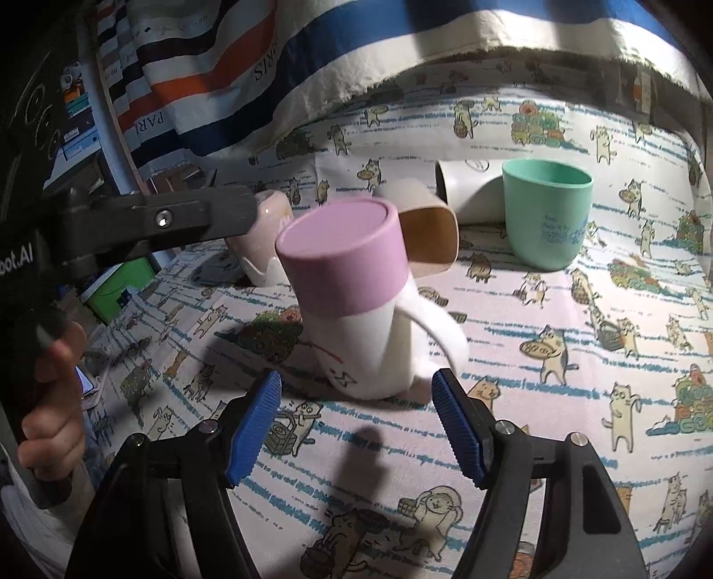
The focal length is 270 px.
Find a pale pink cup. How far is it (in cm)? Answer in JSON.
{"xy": [367, 320], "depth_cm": 12.9}
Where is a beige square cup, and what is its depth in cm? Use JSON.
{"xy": [429, 226], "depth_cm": 26.5}
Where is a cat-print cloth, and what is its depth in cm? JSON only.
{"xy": [578, 338], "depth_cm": 15.2}
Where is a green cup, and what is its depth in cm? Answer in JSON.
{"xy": [548, 196], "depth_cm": 16.2}
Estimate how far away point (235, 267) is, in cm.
38.1
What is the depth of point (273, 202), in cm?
26.5
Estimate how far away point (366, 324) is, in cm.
13.0
